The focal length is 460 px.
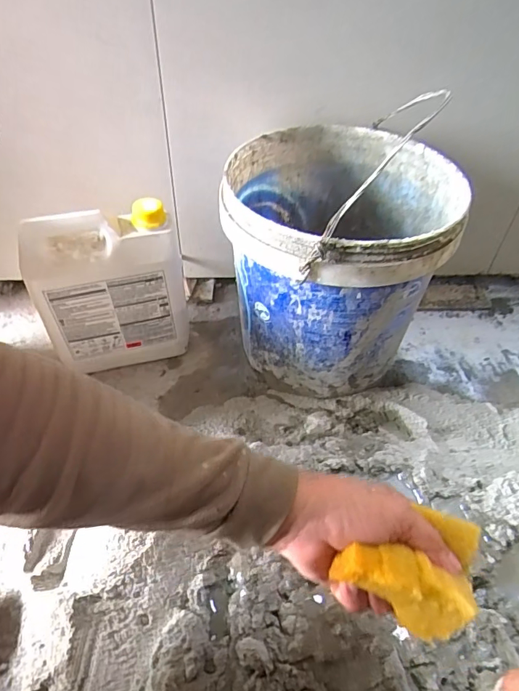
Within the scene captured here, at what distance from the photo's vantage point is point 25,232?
0.590 m

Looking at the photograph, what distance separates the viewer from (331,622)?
42.7 cm

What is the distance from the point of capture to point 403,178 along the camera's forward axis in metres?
0.684

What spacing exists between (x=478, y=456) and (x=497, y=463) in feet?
0.079

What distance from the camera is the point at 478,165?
82.4 centimetres

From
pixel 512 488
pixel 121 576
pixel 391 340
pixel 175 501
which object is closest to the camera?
pixel 175 501

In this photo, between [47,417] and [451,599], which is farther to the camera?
[451,599]

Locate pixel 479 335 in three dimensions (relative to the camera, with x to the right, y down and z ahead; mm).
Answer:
(403, -17, 850)

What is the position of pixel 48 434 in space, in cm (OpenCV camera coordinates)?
(-10.9, 4.6, 24.0)

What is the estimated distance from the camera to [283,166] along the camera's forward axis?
2.289 ft

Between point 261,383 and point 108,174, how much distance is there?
1.383 ft

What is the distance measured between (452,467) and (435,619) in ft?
1.160

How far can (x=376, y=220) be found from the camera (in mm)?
746

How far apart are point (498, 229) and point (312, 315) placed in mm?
511

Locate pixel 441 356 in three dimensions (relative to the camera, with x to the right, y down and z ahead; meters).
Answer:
(0.317, 0.020, 0.811)

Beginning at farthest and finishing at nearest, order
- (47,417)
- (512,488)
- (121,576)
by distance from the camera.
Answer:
1. (512,488)
2. (121,576)
3. (47,417)

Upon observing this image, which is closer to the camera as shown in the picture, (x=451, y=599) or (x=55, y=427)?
(x=55, y=427)

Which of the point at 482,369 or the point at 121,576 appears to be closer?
the point at 121,576

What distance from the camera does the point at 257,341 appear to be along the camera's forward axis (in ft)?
2.238

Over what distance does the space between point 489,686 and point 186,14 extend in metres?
0.811

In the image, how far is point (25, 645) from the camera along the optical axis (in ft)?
1.519

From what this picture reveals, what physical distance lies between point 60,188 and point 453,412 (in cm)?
71.9

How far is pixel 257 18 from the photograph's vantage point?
0.655 m
